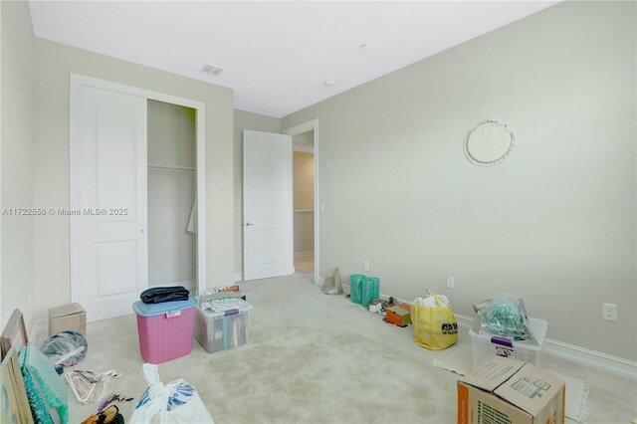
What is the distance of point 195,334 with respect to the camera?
264 centimetres

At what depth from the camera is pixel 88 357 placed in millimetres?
2291

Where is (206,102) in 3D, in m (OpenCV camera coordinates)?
(-1.40, -1.37, 3.75)

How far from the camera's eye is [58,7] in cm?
236

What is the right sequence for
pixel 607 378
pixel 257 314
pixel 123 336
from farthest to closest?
pixel 257 314, pixel 123 336, pixel 607 378

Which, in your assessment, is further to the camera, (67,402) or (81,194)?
(81,194)

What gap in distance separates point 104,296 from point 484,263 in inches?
148

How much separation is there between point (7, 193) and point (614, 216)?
3.72 m

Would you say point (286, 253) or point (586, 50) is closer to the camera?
point (586, 50)

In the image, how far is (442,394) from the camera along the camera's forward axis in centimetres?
184

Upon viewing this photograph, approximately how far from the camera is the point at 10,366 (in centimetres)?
123

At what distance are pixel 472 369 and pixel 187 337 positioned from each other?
6.91 feet

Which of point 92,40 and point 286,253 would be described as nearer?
point 92,40

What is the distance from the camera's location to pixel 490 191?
2676mm

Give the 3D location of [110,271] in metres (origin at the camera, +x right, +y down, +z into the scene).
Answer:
(-2.17, 0.62, 3.13)

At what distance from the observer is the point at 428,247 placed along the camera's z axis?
3.15 m

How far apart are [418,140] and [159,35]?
2.70 meters

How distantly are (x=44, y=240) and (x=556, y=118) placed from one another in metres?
4.50

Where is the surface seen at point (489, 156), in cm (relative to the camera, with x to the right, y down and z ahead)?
(151, -49, 265)

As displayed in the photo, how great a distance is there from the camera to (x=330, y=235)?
429cm

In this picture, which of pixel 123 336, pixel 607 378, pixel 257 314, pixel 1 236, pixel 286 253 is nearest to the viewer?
pixel 1 236

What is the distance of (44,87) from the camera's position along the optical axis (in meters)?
2.77

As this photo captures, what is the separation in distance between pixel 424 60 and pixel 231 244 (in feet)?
10.4
